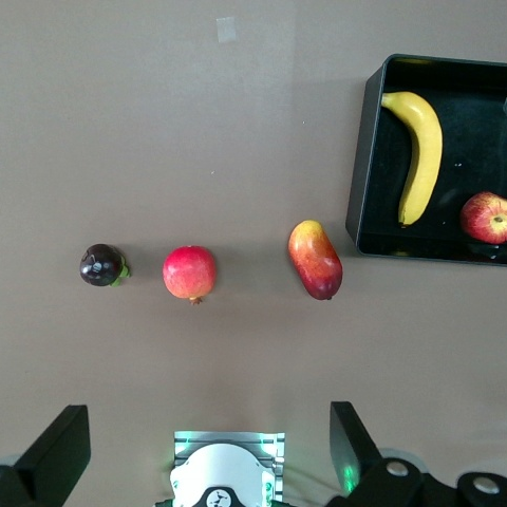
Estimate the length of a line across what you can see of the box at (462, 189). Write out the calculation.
Real size ≈ 24.8 cm
Opposite edges: (457, 260), (473, 61)
Apparent size = √((473 - 457)² + (260 - 61)²) = 200 px
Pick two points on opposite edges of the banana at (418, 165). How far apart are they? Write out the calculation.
Real size ≈ 15.7 cm
Opposite edges: (408, 92), (424, 208)
Apparent size = √((424 - 408)² + (208 - 92)²) = 117 px
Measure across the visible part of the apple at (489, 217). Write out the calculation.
Real size ≈ 6.2 cm
Opposite edges: (480, 240), (499, 197)
Apparent size = √((499 - 480)² + (240 - 197)²) = 47 px
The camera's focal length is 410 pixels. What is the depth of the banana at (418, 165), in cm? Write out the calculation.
Depth = focal length × real size / apparent size = 410 × 15.7 / 117 = 55.0 cm
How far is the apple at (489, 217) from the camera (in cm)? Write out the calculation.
Depth = focal length × real size / apparent size = 410 × 6.2 / 47 = 54.1 cm
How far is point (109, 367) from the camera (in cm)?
68.8
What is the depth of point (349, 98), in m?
0.569
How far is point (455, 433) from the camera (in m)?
0.717
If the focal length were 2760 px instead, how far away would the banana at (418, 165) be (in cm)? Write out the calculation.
Depth = focal length × real size / apparent size = 2760 × 15.7 / 117 = 370.4 cm
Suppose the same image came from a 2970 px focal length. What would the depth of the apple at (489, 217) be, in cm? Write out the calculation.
Depth = focal length × real size / apparent size = 2970 × 6.2 / 47 = 391.8 cm
